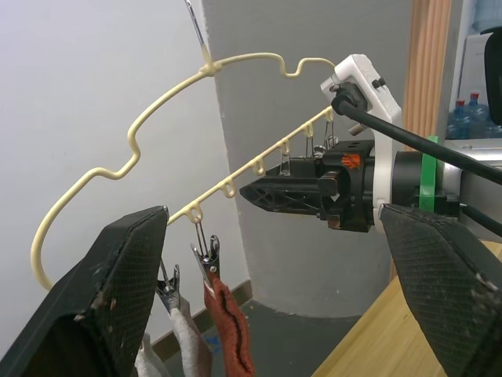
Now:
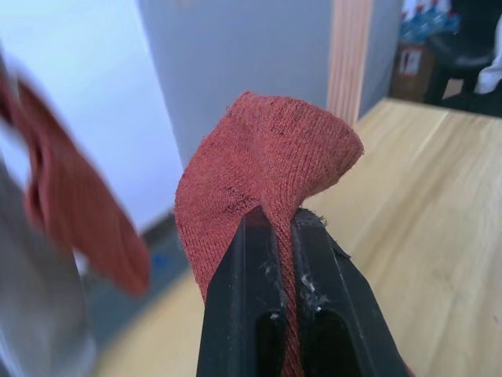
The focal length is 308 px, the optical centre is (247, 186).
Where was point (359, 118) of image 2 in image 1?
hidden
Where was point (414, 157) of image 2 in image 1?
hidden
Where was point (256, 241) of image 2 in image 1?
on the gripper
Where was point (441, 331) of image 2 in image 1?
out of view
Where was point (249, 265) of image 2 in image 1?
on the gripper
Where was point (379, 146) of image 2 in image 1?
hidden
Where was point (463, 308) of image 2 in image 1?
out of view
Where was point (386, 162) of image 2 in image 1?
hidden
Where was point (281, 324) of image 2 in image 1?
on the gripper
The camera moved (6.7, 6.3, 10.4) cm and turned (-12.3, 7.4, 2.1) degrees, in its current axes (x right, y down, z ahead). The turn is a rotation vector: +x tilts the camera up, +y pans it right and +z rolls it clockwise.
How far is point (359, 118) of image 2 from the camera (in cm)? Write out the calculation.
In image 1: hidden, so can't triangulate
Depth ≈ 47.6 cm
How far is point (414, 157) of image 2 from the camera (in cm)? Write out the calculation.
In image 1: hidden, so can't triangulate
Depth ≈ 37.5 cm
